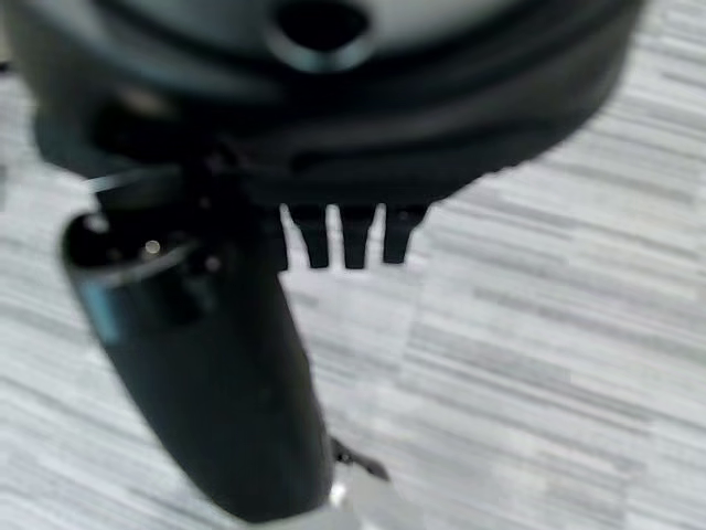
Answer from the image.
(1) Compute the depth of the surface at (672, 156) in camera coordinates. I need it in mm.
Solution: 669 mm
(2) Tell me how far into the scene the surface at (54, 271) sits, measured from the camera. I need it in mm.
Solution: 744 mm
(3) Given 1000 mm, is the surface at (66, 293) nearer the camera than that? Write 1 for yes and 0 for no.
Solution: 1
(4) I need the depth offset of the surface at (36, 247) relative to the surface at (260, 161), please. I need it in mm.
Solution: 709 mm
(5) The surface at (444, 442) closer than 420 mm to the lens? Write 1 for yes and 0 for no.
Solution: 0
